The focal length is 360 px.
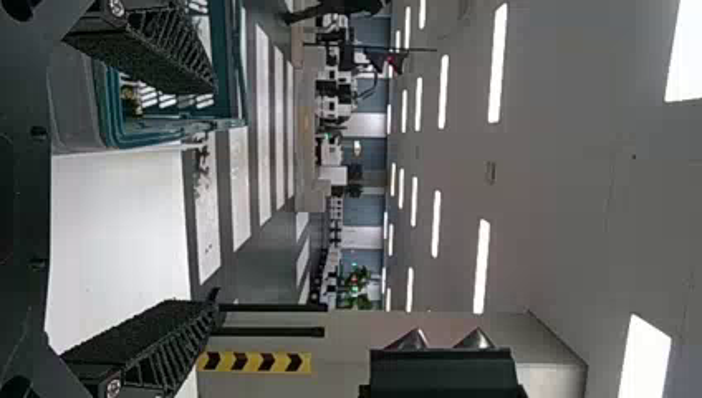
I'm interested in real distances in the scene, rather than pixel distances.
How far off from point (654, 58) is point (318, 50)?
5336mm

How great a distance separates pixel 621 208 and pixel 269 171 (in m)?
3.65

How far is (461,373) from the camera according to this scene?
5.716ft

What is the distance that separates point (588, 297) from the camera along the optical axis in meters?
2.44

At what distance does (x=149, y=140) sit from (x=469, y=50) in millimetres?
5555

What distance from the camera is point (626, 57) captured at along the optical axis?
214.0 centimetres

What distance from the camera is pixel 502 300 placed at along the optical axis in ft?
12.38

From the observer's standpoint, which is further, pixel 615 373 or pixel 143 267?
pixel 615 373

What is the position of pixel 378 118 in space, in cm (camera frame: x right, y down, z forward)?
(83.8, -242.9, 1109.3)

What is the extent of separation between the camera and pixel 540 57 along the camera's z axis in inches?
123.37

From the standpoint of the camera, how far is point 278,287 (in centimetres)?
532.5

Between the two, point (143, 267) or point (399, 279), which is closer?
point (143, 267)

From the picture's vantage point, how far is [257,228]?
4.05m

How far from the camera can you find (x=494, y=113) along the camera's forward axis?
4102 millimetres

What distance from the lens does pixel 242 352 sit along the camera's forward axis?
2.53 m

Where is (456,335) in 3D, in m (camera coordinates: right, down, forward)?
(0.823, 1.086, 2.806)

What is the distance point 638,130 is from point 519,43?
1883 mm

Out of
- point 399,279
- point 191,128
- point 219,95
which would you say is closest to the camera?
point 191,128

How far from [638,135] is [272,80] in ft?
12.79

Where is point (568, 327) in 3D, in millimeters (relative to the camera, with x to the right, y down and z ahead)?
(1611, 964, 2637)

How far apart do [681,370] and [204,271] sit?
2.83 metres

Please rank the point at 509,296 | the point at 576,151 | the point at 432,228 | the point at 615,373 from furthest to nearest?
the point at 432,228 → the point at 509,296 → the point at 576,151 → the point at 615,373

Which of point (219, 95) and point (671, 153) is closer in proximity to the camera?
point (219, 95)
